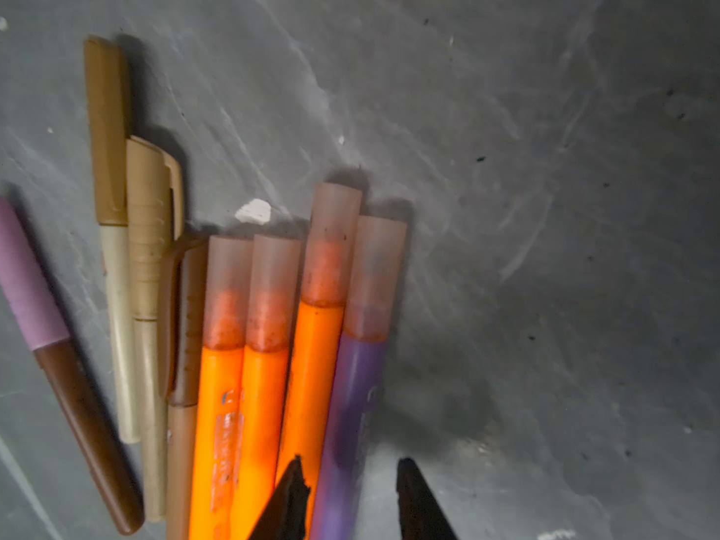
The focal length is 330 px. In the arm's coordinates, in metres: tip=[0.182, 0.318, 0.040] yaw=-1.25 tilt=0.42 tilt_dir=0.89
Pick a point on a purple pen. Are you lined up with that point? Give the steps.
Purple pen: pixel (352, 405)
Where the gripper would land: (354, 445)
Offset right in the picture ≈ -0.001 m
Offset up in the picture ≈ 0.013 m
Picture right, in the arm's axes = (cos(yaw), sin(yaw)) = (cos(-1.25), sin(-1.25)) = (0.315, -0.949)
Picture up, in the arm's axes = (-sin(yaw), cos(yaw)) = (0.949, 0.315)
Move = offset right × picture right + offset up × picture up = -0.001 × (0.315, -0.949) + 0.013 × (0.949, 0.315) = (0.012, 0.005) m
New position = tip + move = (0.182, 0.318) + (0.012, 0.005) = (0.194, 0.323) m
Length of the move = √(0.012² + 0.005²) = 0.013 m
Lined up (within 0.02 m)? 0.013 < 0.02, so yes
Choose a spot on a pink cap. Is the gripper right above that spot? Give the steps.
Pink cap: pixel (17, 271)
Where the gripper would land: (354, 445)
Offset right in the picture ≈ -0.132 m
Offset up in the picture ≈ 0.051 m
Picture right, in the arm's axes = (cos(yaw), sin(yaw)) = (cos(-1.25), sin(-1.25)) = (0.315, -0.949)
Picture up, in the arm's axes = (-sin(yaw), cos(yaw)) = (0.949, 0.315)
Move = offset right × picture right + offset up × picture up = -0.132 × (0.315, -0.949) + 0.051 × (0.949, 0.315) = (0.007, 0.141) m
New position = tip + move = (0.182, 0.318) + (0.007, 0.141) = (0.189, 0.459) m
Length of the move = √(0.007² + 0.141²) = 0.141 m
Lined up (within 0.02 m)? 0.141 ≥ 0.02, so no
